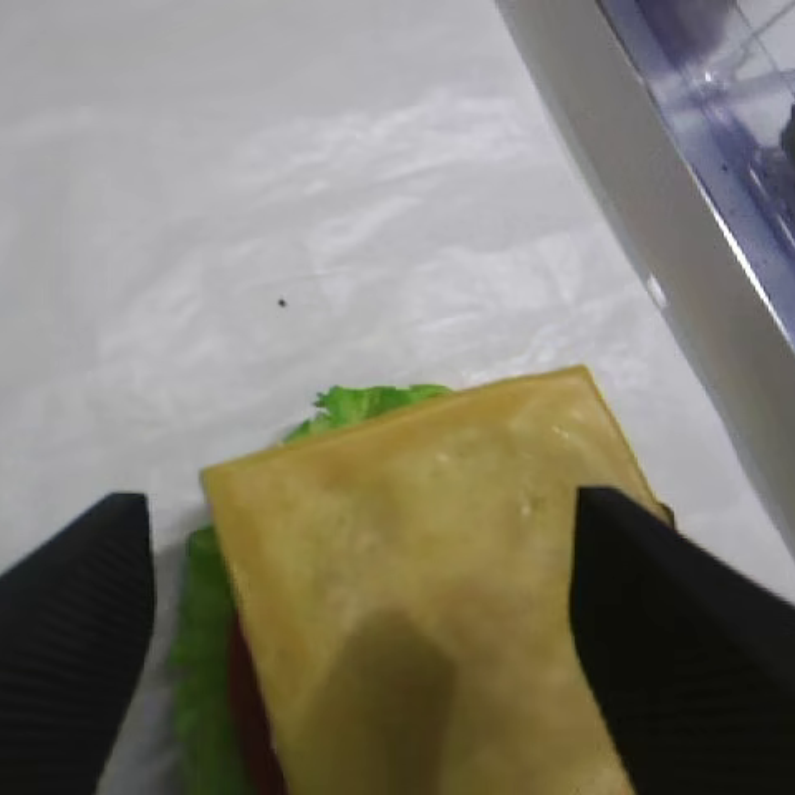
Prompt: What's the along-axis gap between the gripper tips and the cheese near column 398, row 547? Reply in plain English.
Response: Along the tool axis, the cheese near column 398, row 547 sits beyond the tool tip by 2.3 cm.

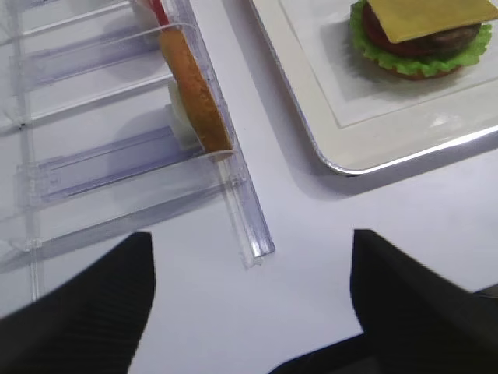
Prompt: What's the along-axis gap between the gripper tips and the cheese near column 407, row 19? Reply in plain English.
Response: Along the tool axis, the cheese near column 407, row 19 sits beyond the tool tip by 21.9 cm.

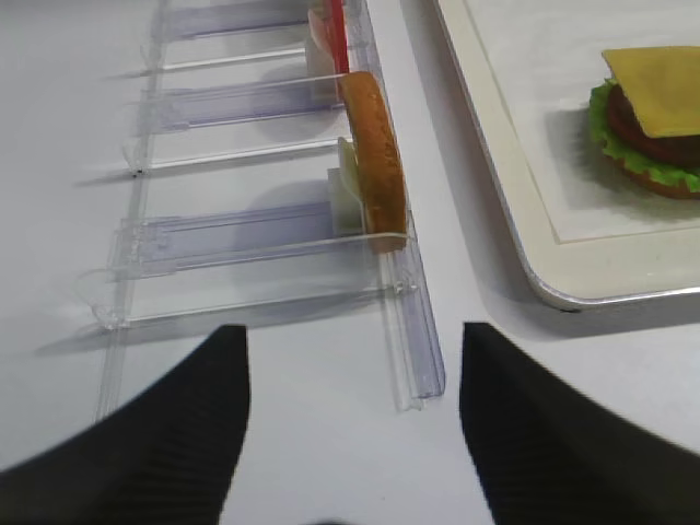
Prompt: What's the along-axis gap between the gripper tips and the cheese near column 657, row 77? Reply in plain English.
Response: Along the tool axis, the cheese near column 657, row 77 sits beyond the tool tip by 23.9 cm.

